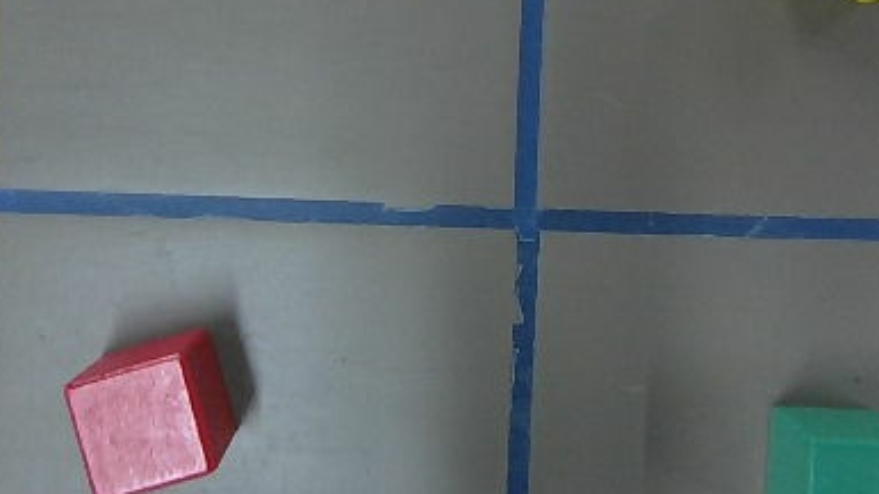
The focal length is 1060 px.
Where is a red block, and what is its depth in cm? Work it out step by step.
Location: (151, 408)
Edges: (79, 436), (225, 394)
Apparent size = sqrt((225 - 79)**2 + (436 - 394)**2) = 152 px
Actual size ~ 6.1 cm
Distance from the camera = focal length * actual size / apparent size = 1060 * 6.1 / 152 = 42.5 cm
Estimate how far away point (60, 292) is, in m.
0.463
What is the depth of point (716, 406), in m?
0.478
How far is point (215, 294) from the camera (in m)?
0.466
